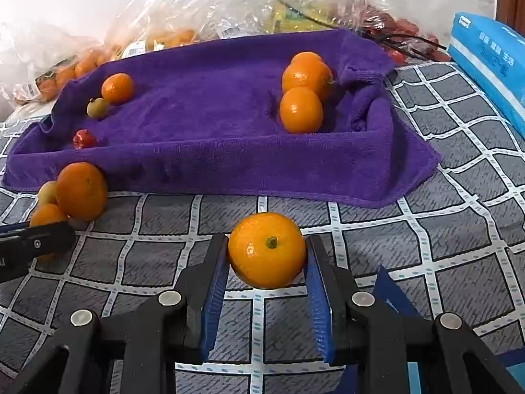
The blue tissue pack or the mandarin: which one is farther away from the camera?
the blue tissue pack

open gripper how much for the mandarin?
approximately 2.9 centimeters

